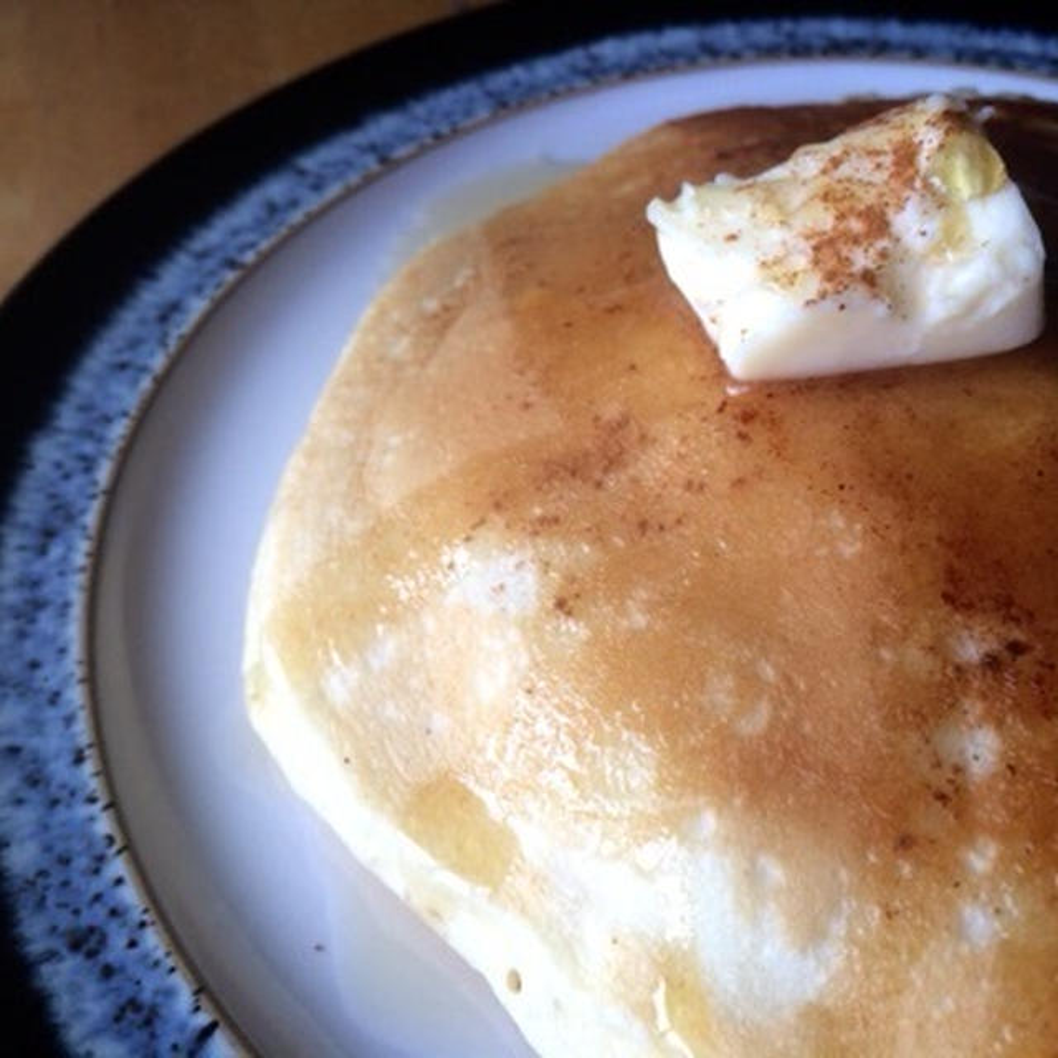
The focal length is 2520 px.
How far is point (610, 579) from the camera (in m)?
0.24
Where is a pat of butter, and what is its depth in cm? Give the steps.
Location: (862, 252)
Endpoints: (670, 275), (1037, 228)
Span in pixels = sqrt((1037 - 670)^2 + (275 - 228)^2) = 370 px
True span: about 3.5 cm
Distance = focal length * true span / span in pixels = 2520 * 3.5 / 370 = 23.8 cm
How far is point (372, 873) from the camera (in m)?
0.25
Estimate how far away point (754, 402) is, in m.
0.24
